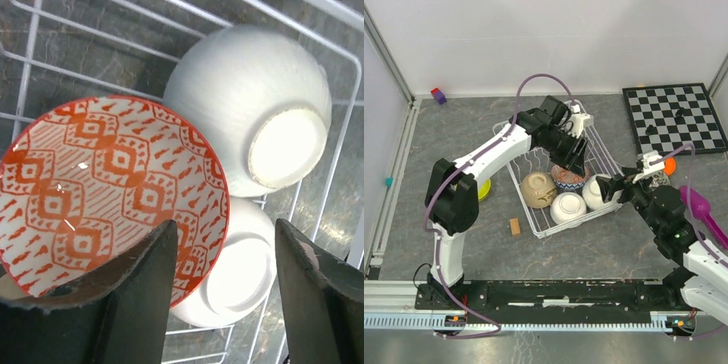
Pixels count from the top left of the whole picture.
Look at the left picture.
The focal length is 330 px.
[INFO] the red-patterned bowl seen at x=92, y=189 L-R distance from jaws: left: 7 centimeters
[INFO] the red-patterned bowl seen at x=92, y=189 depth along approach from fingertips: 3 centimeters
